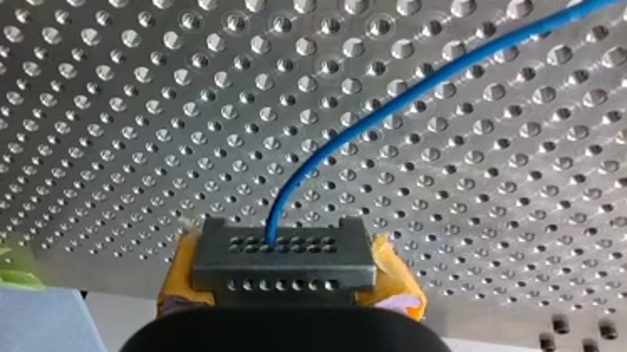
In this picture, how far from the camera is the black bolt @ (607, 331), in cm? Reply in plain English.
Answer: Maybe 34 cm.
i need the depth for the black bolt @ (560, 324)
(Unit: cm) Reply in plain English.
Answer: Depth: 35 cm.
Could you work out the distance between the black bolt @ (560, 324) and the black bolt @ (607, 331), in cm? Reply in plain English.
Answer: Straight line: 3 cm.
